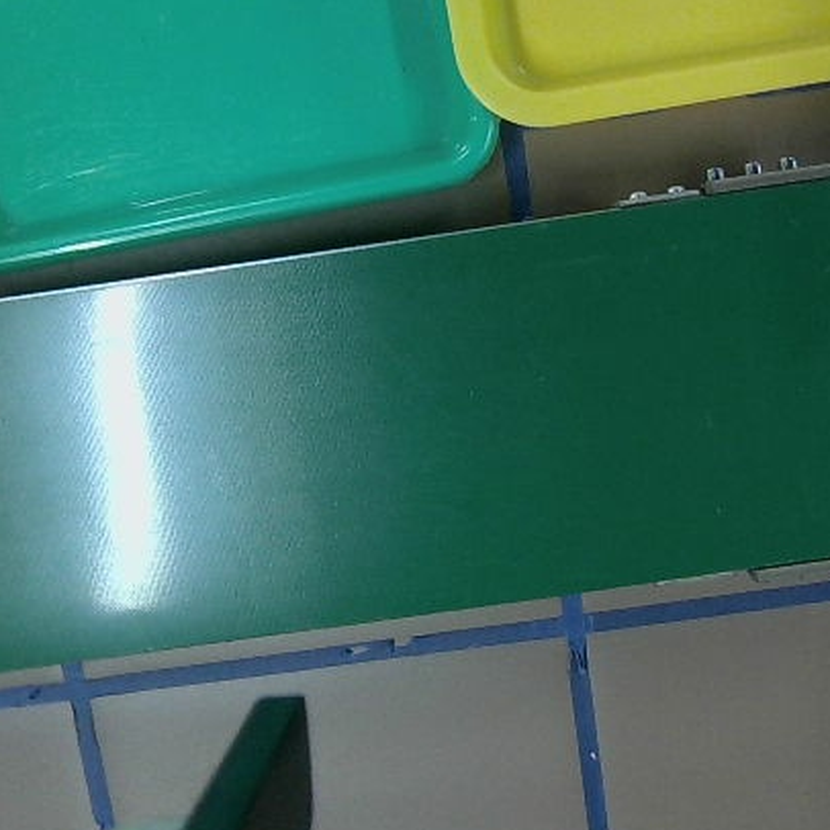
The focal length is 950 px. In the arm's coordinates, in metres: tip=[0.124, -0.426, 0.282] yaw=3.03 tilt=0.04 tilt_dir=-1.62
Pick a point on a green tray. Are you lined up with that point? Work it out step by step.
Green tray: pixel (129, 62)
Going straight down, the gripper lands at: (555, 478)
Offset right in the picture ≈ -0.183 m
Offset up in the picture ≈ 0.181 m
Picture right, in the arm's axes = (cos(yaw), sin(yaw)) = (cos(3.03), sin(3.03)) = (-0.994, 0.111)
Picture up, in the arm's axes = (-sin(yaw), cos(yaw)) = (-0.111, -0.994)
Move = offset right × picture right + offset up × picture up = -0.183 × (-0.994, 0.111) + 0.181 × (-0.111, -0.994) = (0.162, -0.200) m
Goal = tip + move = (0.124, -0.426) + (0.162, -0.200) = (0.286, -0.626) m
Length of the move = √(0.162² + (-0.200)²) = 0.257 m
Lined up (within 0.02 m)? 0.257 ≥ 0.02, so no
